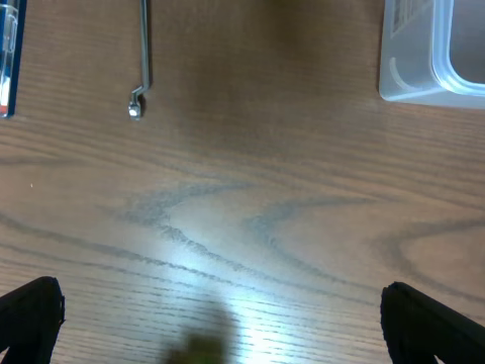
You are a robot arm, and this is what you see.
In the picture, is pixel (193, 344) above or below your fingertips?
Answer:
below
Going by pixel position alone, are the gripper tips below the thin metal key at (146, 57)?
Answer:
yes
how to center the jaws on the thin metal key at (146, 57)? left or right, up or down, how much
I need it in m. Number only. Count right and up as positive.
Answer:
-0.062, +0.047
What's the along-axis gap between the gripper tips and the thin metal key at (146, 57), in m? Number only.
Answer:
0.211
